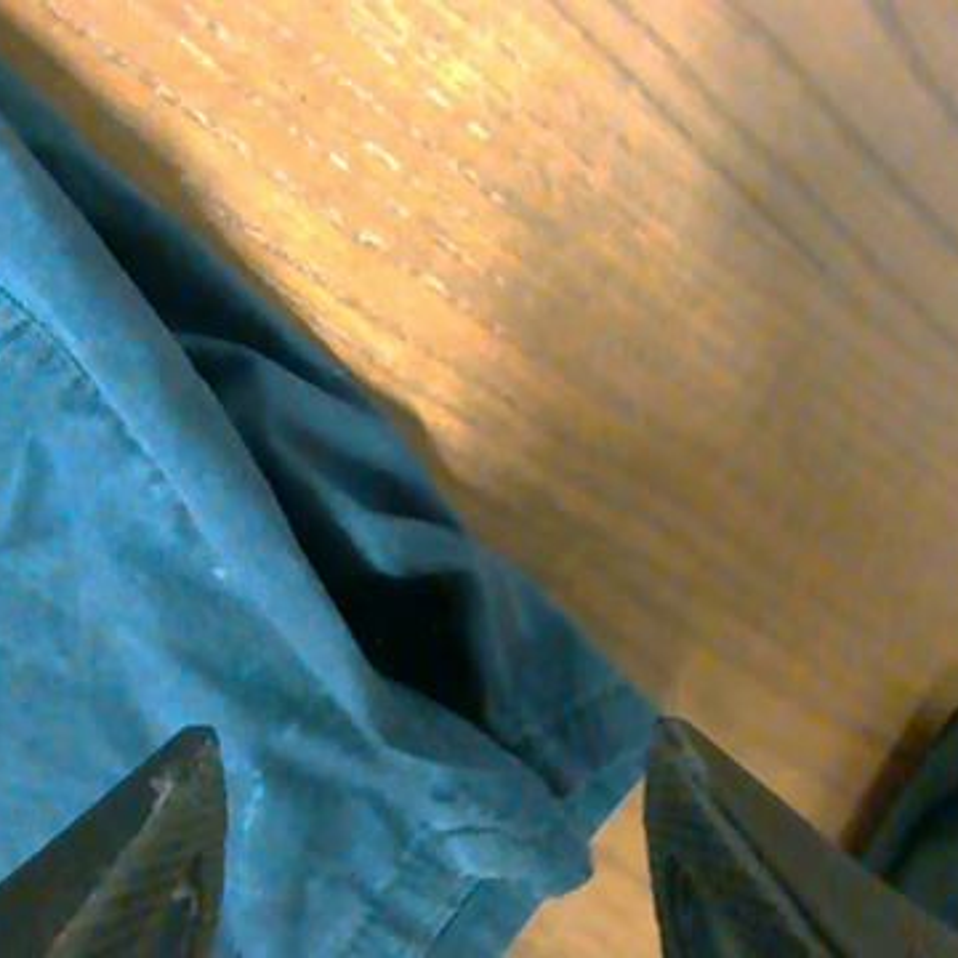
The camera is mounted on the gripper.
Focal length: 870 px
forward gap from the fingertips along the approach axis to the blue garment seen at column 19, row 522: 6.7 cm.
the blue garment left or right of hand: Left.
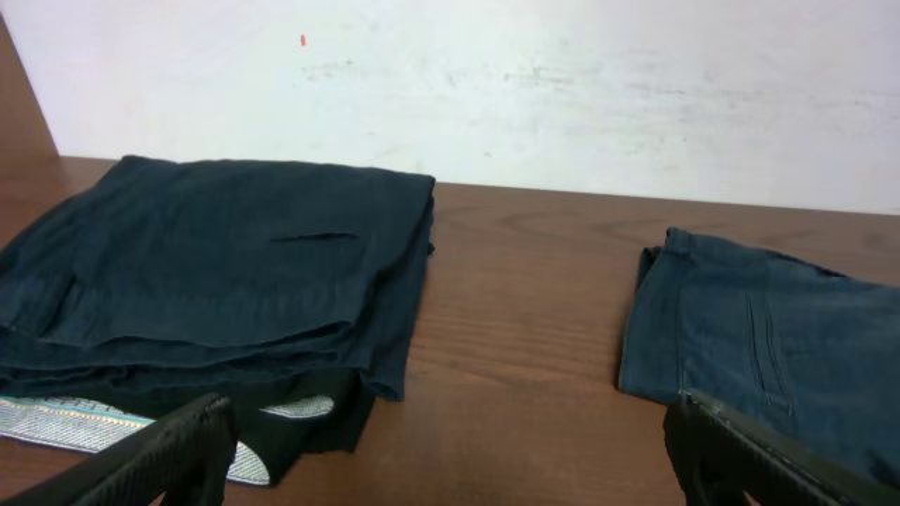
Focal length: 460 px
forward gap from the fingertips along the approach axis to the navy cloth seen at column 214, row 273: 20.5 cm.
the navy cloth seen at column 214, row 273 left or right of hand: Left.
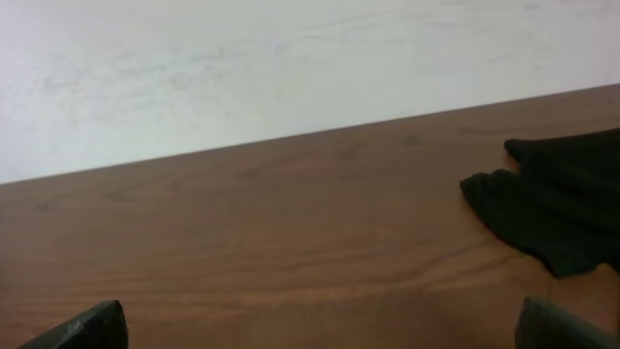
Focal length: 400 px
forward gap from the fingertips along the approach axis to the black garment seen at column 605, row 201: 21.7 cm.
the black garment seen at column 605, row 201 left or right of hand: Right.
